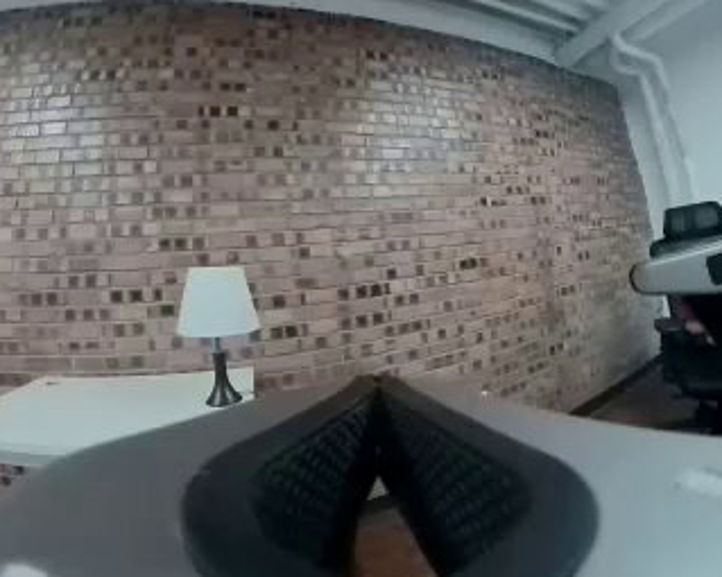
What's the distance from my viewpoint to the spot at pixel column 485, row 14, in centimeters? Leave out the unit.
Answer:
168.7
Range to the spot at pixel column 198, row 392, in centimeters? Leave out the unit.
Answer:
98.3
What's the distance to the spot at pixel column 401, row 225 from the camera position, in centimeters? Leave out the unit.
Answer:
149.4
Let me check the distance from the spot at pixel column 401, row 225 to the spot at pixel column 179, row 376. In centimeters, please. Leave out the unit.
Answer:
107.7
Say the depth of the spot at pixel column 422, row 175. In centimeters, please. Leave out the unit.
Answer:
152.6
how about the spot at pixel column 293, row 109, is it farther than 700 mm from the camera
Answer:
yes
